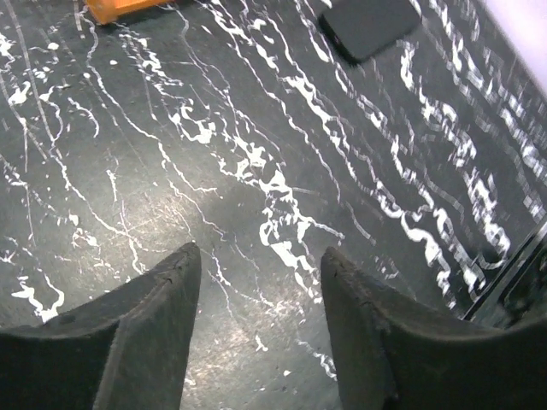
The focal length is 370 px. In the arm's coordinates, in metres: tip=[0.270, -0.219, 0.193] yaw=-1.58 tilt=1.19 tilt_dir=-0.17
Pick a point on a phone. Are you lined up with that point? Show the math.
Phone: pixel (363, 25)
Spot straight below the gripper: (181, 285)
Gap right in the picture ≈ 0.195 m
Gap up in the picture ≈ 0.318 m
Picture right, in the arm's axes = (cos(yaw), sin(yaw)) = (cos(-1.58), sin(-1.58)) = (-0.009, -1.000)
Picture up, in the arm's axes = (-sin(yaw), cos(yaw)) = (1.000, -0.009)
Move = gap right · picture right + gap up · picture up = 0.195 · (-0.009, -1.000) + 0.318 · (1.000, -0.009) = (0.316, -0.198) m
Target = tip + move = (0.270, -0.219) + (0.316, -0.198) = (0.586, -0.417) m
Length of the move = √(0.316² + (-0.198)²) = 0.373 m
Lined up (within 0.02 m)? 0.373 ≥ 0.02, so no
